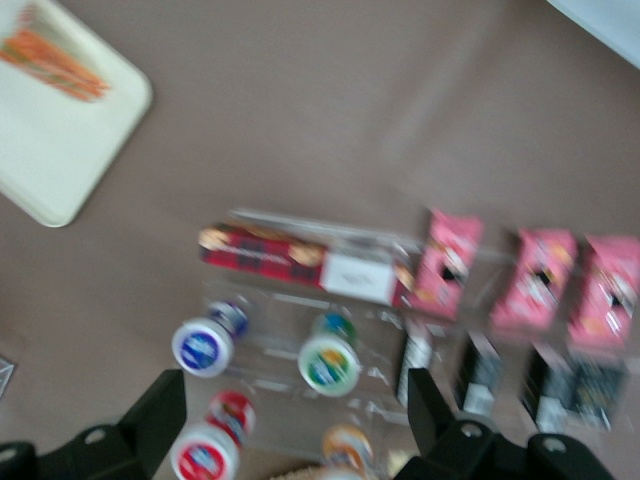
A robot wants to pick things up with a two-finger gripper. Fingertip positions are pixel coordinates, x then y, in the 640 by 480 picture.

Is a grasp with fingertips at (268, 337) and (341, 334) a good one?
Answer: No

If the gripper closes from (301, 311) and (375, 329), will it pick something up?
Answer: No

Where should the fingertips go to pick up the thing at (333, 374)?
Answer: [[294, 347], [367, 363]]

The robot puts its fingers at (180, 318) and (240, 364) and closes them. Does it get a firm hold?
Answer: Yes

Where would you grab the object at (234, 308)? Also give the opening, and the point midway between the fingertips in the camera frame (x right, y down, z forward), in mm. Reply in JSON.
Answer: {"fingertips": [[185, 312], [238, 366]], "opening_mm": 81, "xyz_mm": [-122, 107, 416]}

